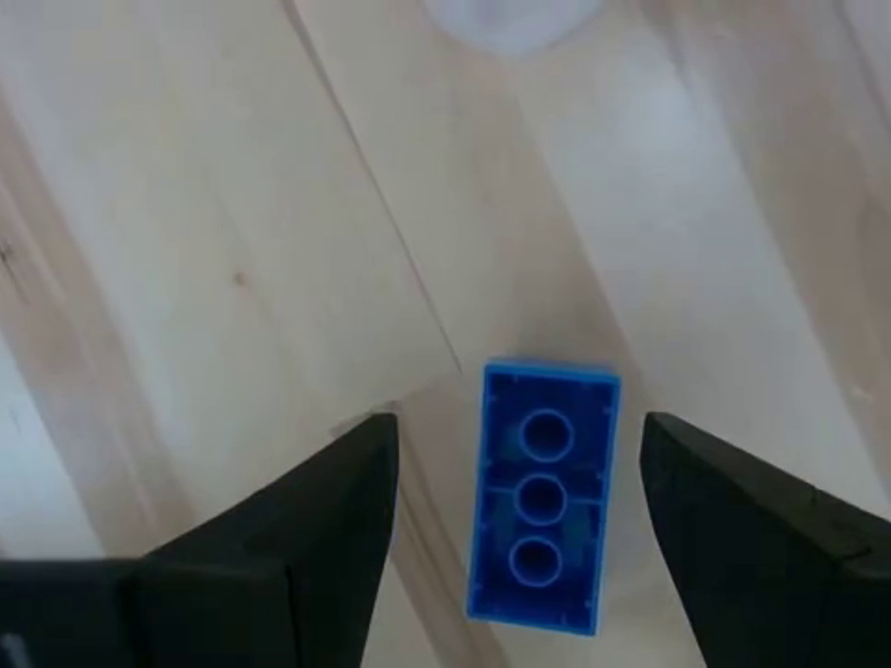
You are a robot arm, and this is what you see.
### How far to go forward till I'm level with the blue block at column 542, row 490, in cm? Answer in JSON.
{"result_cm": 2.7}

